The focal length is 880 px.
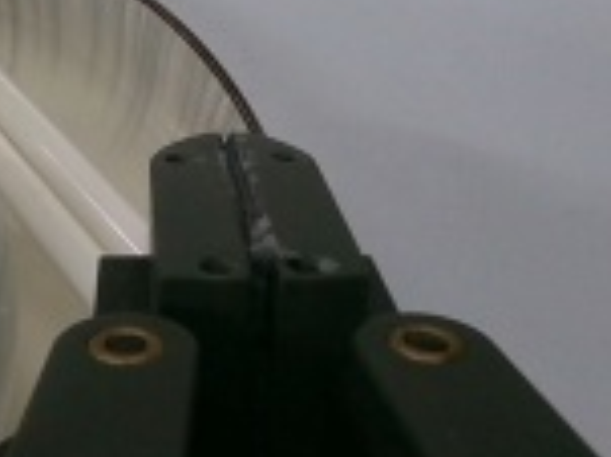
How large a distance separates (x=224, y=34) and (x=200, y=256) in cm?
10.2

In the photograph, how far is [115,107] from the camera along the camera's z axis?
15.5 centimetres

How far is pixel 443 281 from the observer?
0.489 feet

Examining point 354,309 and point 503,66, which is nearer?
point 354,309

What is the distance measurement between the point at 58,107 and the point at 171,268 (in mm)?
91

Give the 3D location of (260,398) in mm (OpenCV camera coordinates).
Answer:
(-5, 17, 86)

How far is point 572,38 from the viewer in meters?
0.166

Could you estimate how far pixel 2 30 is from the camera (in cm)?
16.3

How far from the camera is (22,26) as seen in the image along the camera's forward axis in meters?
0.160

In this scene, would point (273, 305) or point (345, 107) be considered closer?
point (273, 305)

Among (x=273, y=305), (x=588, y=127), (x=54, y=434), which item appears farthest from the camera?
(x=588, y=127)

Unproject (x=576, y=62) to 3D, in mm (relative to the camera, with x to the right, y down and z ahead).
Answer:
(47, -29, 163)

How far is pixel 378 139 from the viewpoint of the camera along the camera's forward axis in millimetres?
162

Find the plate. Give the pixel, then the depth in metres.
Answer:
(103, 34), 0.151 metres

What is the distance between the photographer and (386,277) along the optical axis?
0.150 metres

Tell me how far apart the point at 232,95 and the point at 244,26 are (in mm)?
52

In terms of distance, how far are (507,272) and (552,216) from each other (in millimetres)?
12

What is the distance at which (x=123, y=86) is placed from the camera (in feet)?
0.500
